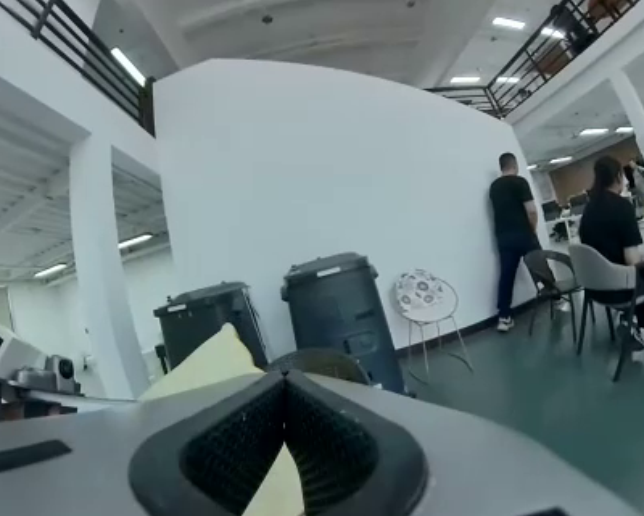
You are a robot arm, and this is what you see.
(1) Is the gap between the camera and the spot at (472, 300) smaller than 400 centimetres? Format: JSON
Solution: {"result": true}
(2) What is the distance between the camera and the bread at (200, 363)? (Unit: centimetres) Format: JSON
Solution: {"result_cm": 15.6}
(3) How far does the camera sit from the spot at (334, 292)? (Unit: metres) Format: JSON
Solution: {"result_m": 1.361}
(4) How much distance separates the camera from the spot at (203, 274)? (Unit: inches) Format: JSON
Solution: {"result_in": 80.7}
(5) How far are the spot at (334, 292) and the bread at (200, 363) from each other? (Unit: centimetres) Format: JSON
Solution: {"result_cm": 122.1}
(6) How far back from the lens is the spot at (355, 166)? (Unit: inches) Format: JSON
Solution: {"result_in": 85.5}
